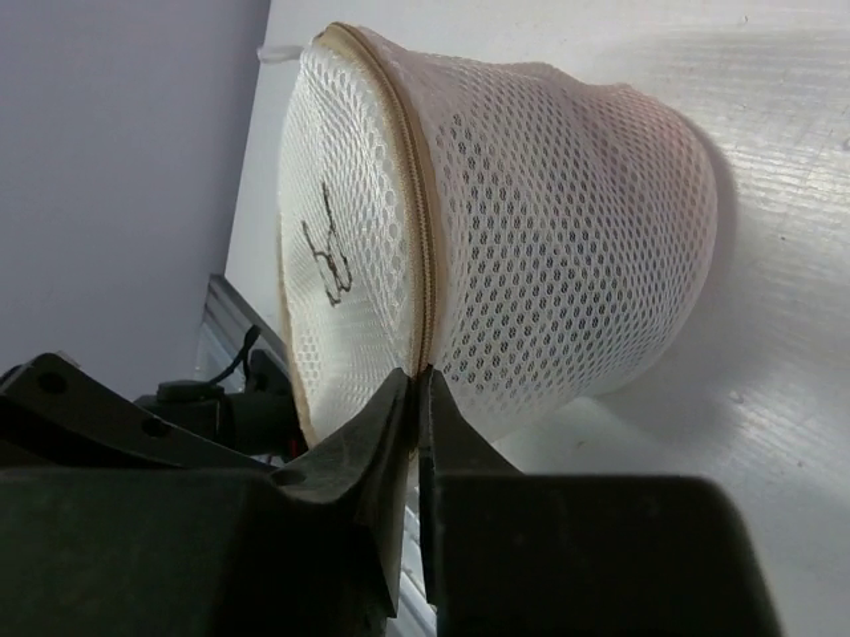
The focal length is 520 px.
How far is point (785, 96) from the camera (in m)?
0.207
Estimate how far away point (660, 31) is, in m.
0.246
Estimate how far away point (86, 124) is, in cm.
57.3
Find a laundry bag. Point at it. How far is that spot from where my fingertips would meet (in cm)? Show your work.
Where the fingertips would meet: at (417, 380), depth ≈ 14.9 cm
Laundry bag: at (497, 224), depth ≈ 14.9 cm
Forward = object depth - fingertip depth = 14.9 - 14.9 = 0.0 cm
Right of the fingertips ≈ 2.3 cm
Down from the fingertips ≈ -4.4 cm
Total distance = √(forward² + right² + down²) = √(0.0² + 2.3² + (-4.4)²) = 5.0 cm
